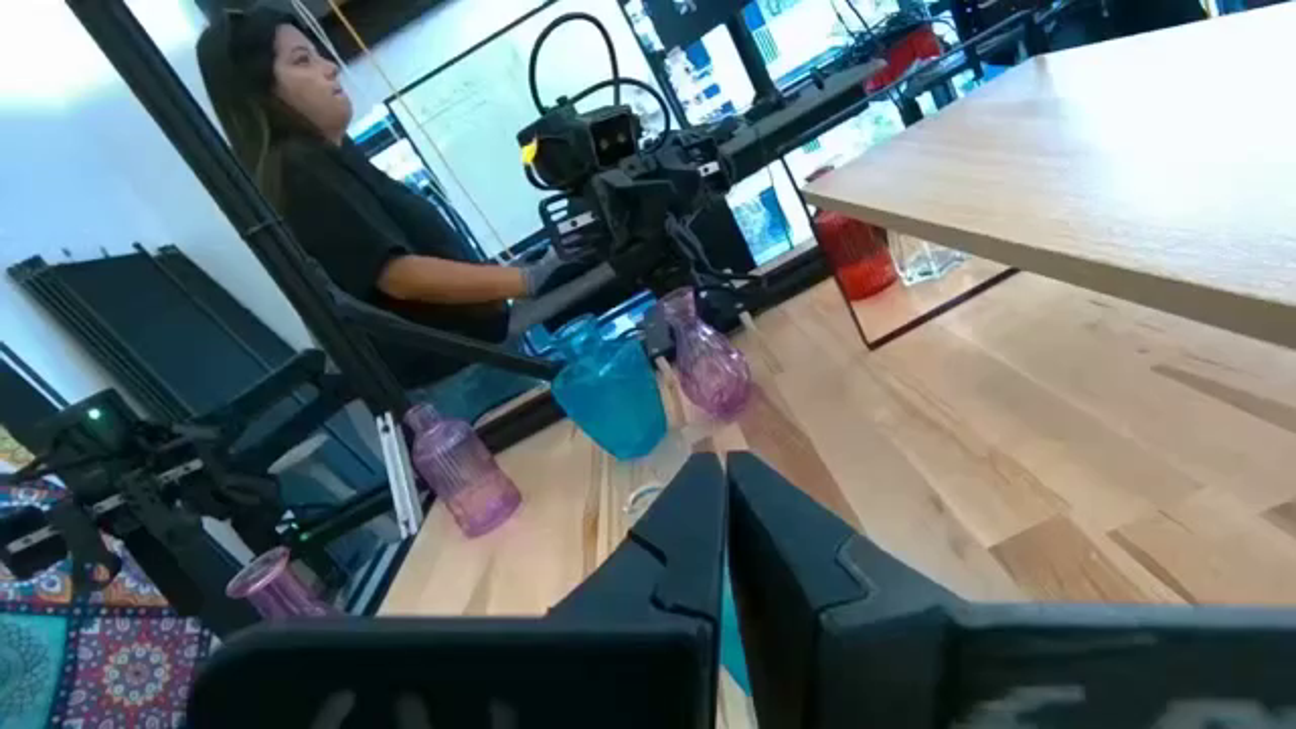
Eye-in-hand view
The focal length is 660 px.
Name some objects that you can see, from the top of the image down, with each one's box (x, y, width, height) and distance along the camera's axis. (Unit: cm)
- clear glass cup: [889, 231, 77, 55]; 65.3 cm
- blue glass vase: [553, 318, 113, 142]; 56.1 cm
- pink glass bottle: [405, 405, 117, 132]; 60.1 cm
- patterned fabric: [0, 484, 215, 245]; 188.4 cm
- purple glass vase: [227, 547, 111, 73]; 56.8 cm

